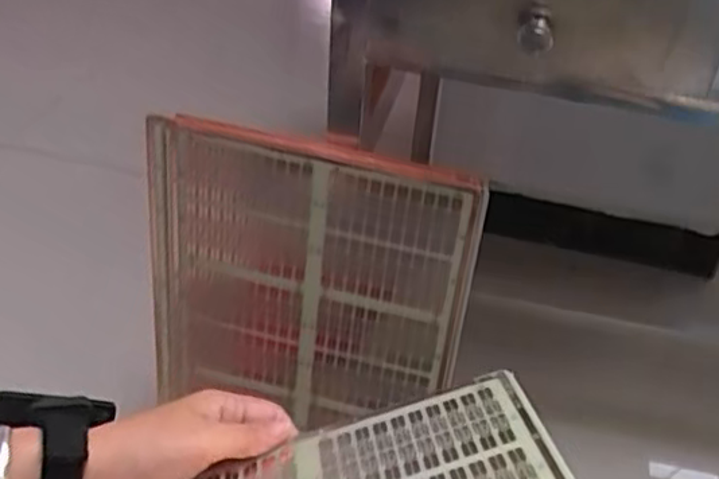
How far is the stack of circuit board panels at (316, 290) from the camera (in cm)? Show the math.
Edges: (150, 258), (477, 258)
Real size ≈ 30.2 cm
Apparent size = 477 - 150 = 327 px
Focal length ≈ 750 px
Depth = focal length × real size / apparent size = 750 × 30.2 / 327 = 69.3 cm
